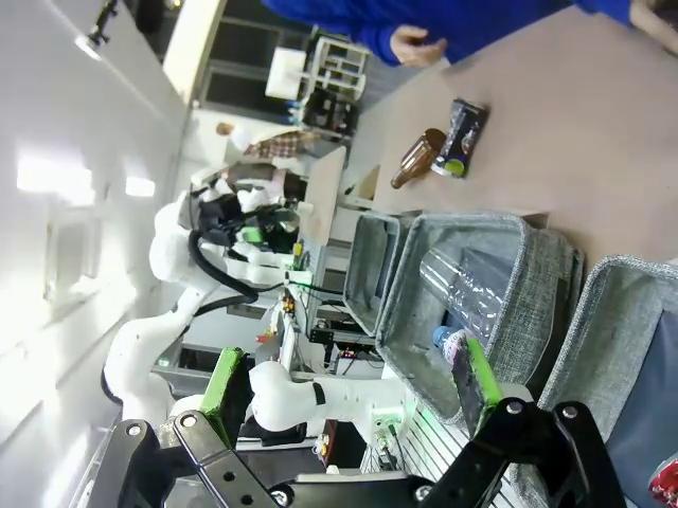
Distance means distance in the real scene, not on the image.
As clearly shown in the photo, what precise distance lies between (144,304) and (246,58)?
382.1 centimetres

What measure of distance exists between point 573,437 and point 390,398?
3.027ft

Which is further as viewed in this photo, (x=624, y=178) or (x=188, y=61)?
(x=188, y=61)

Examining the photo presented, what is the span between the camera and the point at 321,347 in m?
2.433

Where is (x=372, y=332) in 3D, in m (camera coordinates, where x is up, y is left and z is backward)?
(-0.135, -0.061, -0.714)

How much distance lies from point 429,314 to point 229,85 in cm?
567.3

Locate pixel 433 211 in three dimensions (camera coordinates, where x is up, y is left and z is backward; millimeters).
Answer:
(95, -179, -716)

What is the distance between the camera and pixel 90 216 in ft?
8.606

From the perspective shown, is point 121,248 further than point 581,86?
Yes

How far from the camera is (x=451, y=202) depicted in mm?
653

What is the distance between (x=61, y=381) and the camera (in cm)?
224.1

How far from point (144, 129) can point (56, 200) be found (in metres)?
1.707

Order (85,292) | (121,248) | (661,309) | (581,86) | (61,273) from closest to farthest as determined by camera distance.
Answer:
(661,309) → (581,86) → (61,273) → (85,292) → (121,248)

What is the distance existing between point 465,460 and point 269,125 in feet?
18.171

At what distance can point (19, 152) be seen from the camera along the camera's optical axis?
5.238ft

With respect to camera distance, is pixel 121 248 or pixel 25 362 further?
pixel 121 248

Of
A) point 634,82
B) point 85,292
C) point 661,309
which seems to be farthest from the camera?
point 85,292

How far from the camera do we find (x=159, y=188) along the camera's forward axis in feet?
13.729

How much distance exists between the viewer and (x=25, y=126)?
63.19 inches

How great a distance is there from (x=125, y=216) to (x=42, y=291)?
58.31 inches

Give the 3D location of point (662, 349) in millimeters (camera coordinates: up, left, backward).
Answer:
(-74, -270, -235)

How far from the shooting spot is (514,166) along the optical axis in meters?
0.491

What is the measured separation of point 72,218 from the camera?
2343 mm
